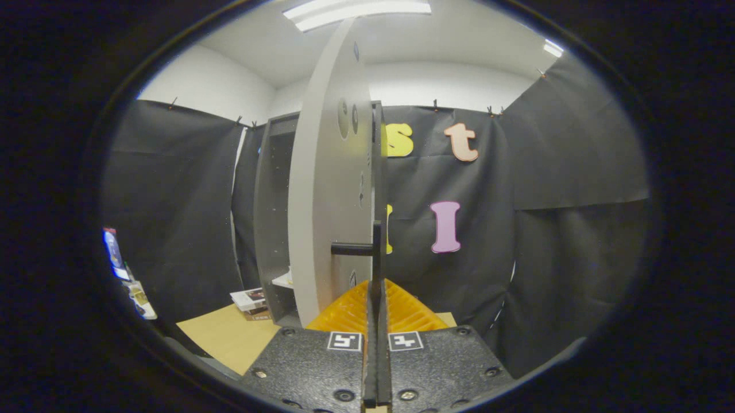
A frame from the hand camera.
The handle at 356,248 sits 0.133 m from the camera.
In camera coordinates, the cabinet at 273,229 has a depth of 0.570 m.
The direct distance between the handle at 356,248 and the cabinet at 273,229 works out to 0.546 m.
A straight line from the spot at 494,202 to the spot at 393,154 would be 0.616 m long.
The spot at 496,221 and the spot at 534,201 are 0.244 m apart.
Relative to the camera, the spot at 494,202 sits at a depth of 0.831 m.
